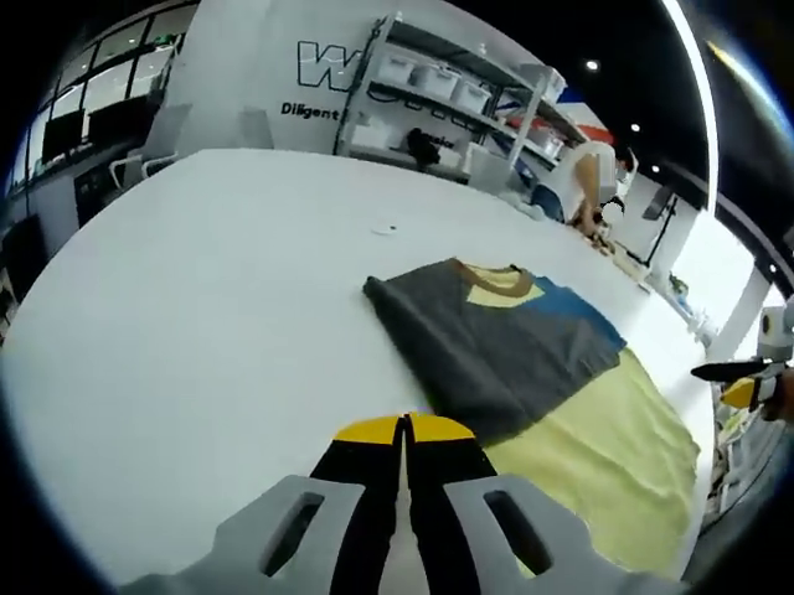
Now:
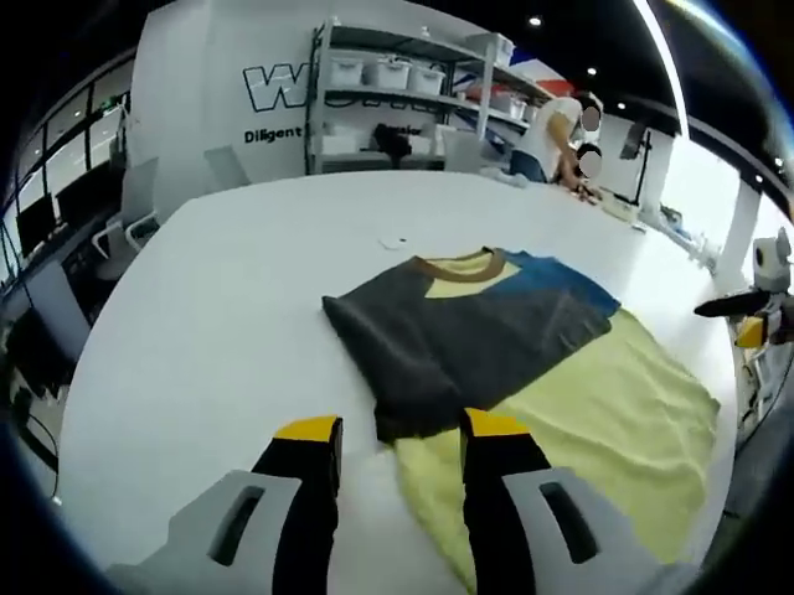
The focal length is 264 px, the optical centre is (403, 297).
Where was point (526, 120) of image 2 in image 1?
[558, 159]
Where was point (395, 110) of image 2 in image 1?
[434, 119]
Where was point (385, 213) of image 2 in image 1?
[388, 203]
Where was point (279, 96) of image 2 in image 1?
[326, 76]
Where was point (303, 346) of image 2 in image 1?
[246, 302]
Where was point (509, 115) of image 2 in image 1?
[543, 151]
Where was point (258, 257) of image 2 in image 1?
[245, 210]
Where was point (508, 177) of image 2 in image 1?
[526, 207]
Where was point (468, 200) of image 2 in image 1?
[479, 214]
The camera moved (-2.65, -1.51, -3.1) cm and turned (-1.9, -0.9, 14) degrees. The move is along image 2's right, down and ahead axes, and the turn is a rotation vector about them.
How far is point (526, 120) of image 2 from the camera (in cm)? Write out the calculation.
In image 1: (558, 159)
Lens distortion: too large to triangulate
Depth by eye: about 230.8 cm
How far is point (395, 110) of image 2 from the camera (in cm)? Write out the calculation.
In image 1: (434, 119)
Lens distortion: too large to triangulate
Depth by eye: about 219.4 cm
